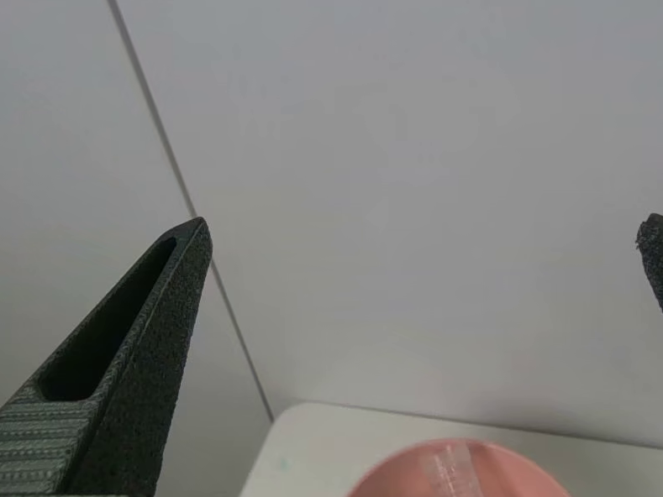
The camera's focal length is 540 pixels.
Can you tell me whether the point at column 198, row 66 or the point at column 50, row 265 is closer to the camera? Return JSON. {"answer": "point at column 198, row 66"}
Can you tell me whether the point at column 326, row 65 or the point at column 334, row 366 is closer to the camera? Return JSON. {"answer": "point at column 326, row 65"}
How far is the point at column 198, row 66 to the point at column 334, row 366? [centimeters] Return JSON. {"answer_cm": 24.4}
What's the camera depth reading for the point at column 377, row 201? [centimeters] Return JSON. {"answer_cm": 31.5}
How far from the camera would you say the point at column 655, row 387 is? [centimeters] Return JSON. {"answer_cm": 35.1}
